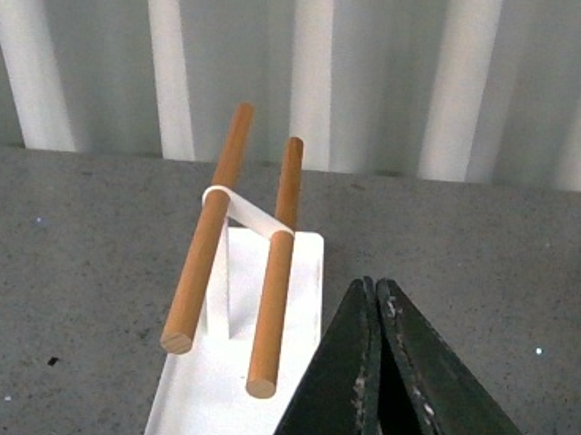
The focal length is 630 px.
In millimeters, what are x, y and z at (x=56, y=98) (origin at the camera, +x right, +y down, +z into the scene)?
(-244, -124, 653)

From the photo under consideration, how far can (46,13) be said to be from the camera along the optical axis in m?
0.596

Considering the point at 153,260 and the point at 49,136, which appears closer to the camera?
the point at 153,260

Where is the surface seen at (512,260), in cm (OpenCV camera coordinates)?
(19.7, 3.8, 55.8)

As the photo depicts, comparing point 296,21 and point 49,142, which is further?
point 49,142

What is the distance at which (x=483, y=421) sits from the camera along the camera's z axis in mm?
69

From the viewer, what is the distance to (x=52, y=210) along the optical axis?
0.602m

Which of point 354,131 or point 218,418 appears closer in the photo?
point 218,418

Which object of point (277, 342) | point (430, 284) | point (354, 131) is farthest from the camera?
point (354, 131)

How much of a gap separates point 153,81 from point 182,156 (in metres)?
0.087

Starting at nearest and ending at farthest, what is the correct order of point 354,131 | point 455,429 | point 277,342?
point 455,429 → point 277,342 → point 354,131

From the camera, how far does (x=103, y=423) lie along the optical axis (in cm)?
41.1

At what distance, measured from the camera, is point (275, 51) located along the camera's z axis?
0.636 metres

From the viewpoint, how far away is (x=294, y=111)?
655 mm

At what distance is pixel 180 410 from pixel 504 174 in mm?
447

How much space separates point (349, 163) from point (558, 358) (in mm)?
300

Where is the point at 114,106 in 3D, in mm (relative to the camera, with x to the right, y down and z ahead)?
(-196, -125, 700)

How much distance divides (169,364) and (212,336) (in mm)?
38

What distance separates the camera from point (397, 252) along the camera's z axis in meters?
0.563

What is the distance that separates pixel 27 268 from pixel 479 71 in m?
0.444

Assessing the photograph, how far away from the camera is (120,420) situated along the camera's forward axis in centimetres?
41.3

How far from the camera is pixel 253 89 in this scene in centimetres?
67.0

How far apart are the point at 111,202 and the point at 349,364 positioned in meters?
0.568
